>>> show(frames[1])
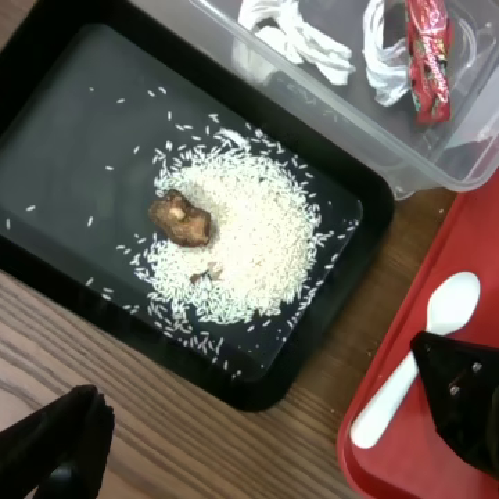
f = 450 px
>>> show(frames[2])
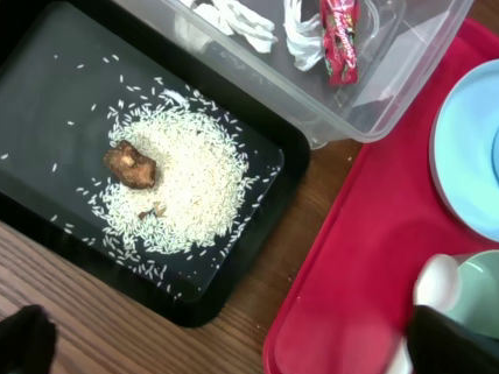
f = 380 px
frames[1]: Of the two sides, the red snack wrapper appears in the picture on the right.
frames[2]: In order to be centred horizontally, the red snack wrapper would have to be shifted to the left.
